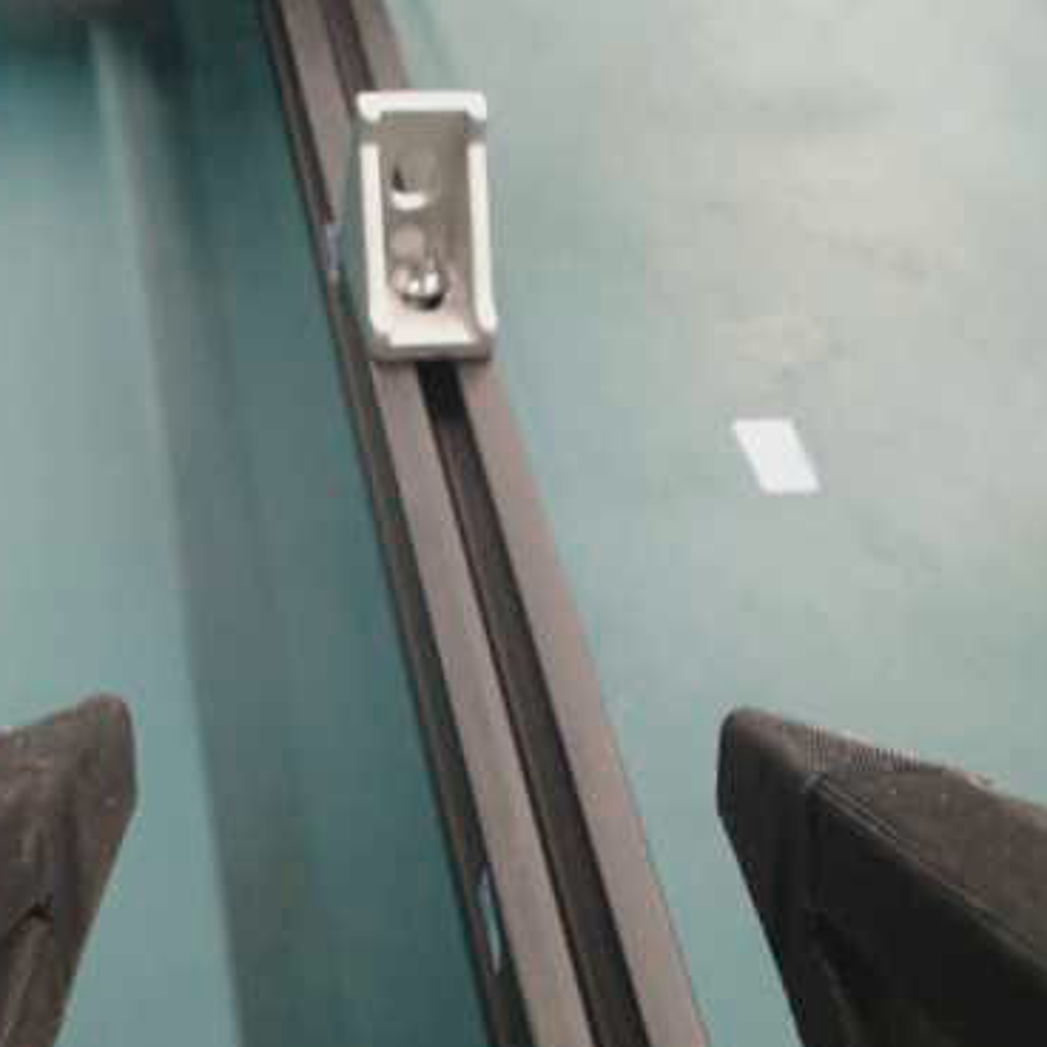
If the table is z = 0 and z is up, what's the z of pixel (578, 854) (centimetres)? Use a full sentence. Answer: Relative to the table, the height of pixel (578, 854) is 3.2 cm.
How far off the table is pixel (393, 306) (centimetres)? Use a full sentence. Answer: Relative to the table, the height of pixel (393, 306) is 3.9 cm.
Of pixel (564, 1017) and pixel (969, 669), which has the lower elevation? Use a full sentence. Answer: Of pixel (564, 1017) and pixel (969, 669), pixel (969, 669) is lower.
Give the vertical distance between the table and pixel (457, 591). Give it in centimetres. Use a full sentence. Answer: Measured up from the table, pixel (457, 591) is at 3.5 cm.
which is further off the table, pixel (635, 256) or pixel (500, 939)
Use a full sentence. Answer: Of pixel (635, 256) and pixel (500, 939), pixel (500, 939) is higher.
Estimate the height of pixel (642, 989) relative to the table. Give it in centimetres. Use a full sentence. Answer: Pixel (642, 989) is 3.7 cm above the table.
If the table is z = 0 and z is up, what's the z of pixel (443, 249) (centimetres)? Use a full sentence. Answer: Measured up from the table, pixel (443, 249) is at 4.2 cm.
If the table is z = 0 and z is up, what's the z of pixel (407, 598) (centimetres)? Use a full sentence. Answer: Pixel (407, 598) is 2.7 cm above the table.
